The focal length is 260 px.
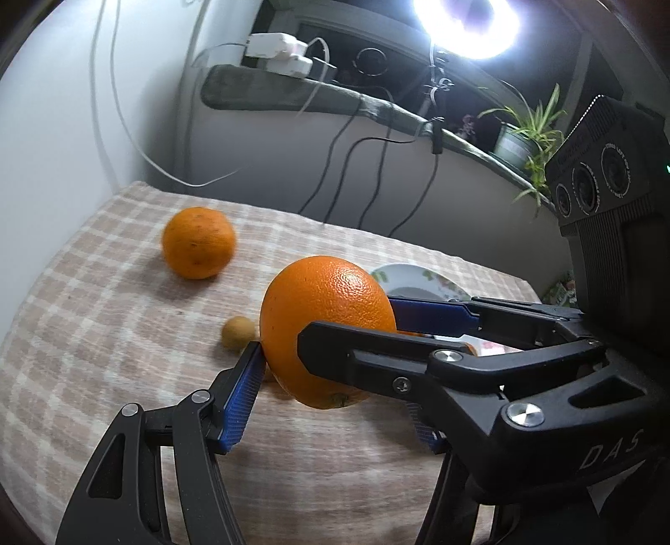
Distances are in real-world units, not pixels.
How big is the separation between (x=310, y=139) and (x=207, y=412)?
0.450m

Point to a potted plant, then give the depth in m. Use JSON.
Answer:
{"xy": [527, 134], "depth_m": 0.401}

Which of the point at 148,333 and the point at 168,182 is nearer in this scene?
the point at 148,333

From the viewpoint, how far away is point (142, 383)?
0.134 meters

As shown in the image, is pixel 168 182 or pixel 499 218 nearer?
pixel 168 182

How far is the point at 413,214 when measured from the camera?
1.692 feet

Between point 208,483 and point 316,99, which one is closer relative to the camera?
point 208,483

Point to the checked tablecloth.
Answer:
[104, 327]

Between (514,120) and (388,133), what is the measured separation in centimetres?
40.5

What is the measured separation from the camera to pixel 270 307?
4.15 inches

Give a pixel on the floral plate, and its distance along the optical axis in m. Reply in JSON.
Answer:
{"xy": [401, 275], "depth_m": 0.280}

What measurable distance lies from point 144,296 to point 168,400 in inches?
4.00

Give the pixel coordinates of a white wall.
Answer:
(55,125)

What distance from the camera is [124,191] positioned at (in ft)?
0.896

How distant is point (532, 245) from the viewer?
0.563 metres

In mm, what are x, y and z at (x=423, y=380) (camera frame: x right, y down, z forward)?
(23, 25, 56)

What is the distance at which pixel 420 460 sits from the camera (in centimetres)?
15.2

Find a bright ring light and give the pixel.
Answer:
(465, 25)

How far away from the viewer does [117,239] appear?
217mm

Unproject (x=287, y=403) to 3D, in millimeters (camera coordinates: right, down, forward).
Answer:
(-31, 89, 166)

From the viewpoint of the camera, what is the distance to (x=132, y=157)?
0.918ft

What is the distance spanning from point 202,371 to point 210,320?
0.160ft

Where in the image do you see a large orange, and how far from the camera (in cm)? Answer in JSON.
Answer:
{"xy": [322, 293], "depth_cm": 10.0}
